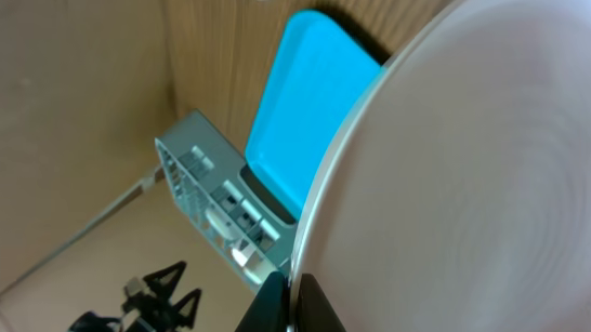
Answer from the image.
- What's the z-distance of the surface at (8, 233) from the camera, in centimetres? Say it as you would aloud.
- Seventy centimetres
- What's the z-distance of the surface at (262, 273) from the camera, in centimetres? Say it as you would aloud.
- Eighty-two centimetres
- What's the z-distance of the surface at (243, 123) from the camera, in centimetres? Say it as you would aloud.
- Sixty-one centimetres
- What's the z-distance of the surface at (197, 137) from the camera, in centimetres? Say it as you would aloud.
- Seventy centimetres
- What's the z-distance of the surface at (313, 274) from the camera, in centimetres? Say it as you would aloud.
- Ten centimetres
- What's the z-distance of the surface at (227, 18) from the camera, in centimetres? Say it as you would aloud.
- Forty-four centimetres
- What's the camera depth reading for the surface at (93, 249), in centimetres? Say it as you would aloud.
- One hundred twenty-two centimetres
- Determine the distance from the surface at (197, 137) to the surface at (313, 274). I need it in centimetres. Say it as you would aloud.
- Sixty-five centimetres
